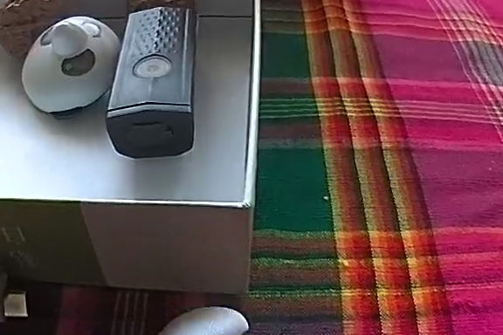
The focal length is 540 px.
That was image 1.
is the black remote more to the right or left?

Left.

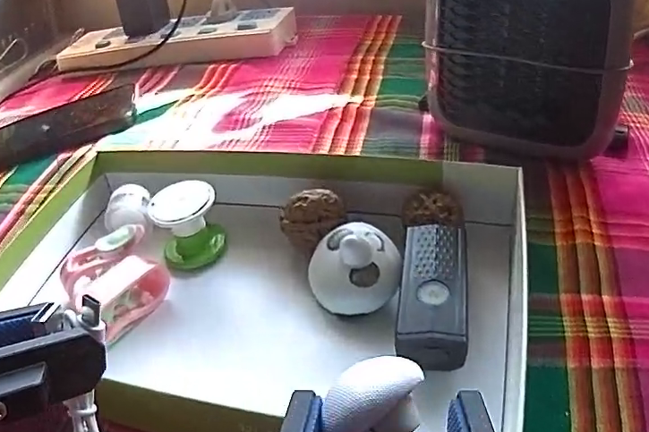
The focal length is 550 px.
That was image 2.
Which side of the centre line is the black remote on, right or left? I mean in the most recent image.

Right.

